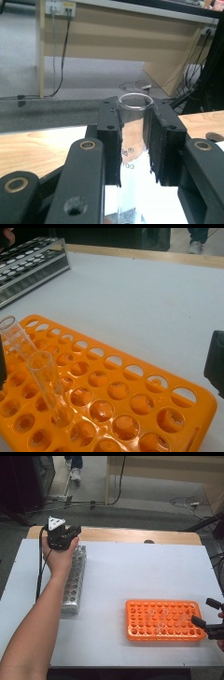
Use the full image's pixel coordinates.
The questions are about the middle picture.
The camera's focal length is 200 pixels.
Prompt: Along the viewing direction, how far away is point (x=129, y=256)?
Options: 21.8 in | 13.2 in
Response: 21.8 in

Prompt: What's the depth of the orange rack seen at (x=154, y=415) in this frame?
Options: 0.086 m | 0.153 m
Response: 0.153 m

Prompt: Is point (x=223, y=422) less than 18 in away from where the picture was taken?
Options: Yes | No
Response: Yes

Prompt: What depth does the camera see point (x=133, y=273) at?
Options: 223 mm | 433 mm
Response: 433 mm

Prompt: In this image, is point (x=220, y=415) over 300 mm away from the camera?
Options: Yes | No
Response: No

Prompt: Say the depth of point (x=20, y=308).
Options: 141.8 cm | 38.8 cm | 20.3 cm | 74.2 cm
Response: 38.8 cm

